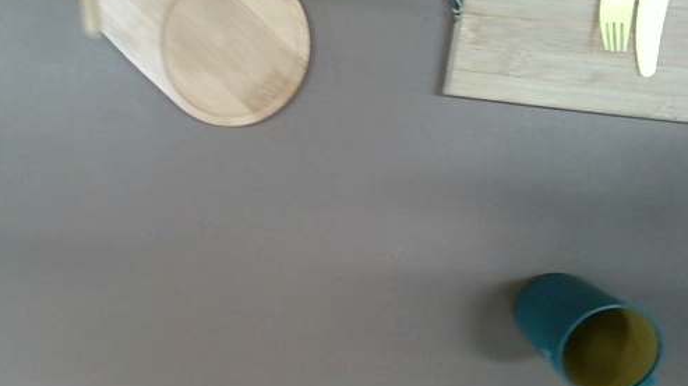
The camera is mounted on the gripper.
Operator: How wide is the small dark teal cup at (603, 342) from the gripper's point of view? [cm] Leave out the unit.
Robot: 8.2
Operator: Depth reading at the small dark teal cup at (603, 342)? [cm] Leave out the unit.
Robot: 49.1
